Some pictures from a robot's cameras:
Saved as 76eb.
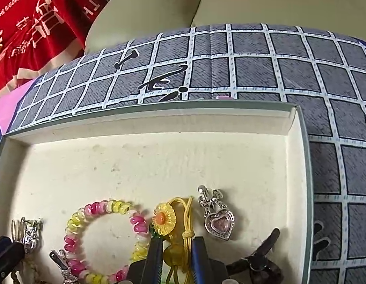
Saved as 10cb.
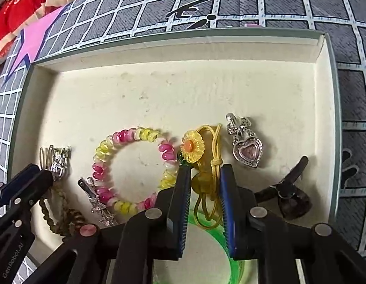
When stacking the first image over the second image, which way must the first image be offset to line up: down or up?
up
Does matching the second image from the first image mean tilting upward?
no
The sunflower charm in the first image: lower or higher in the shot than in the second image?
lower
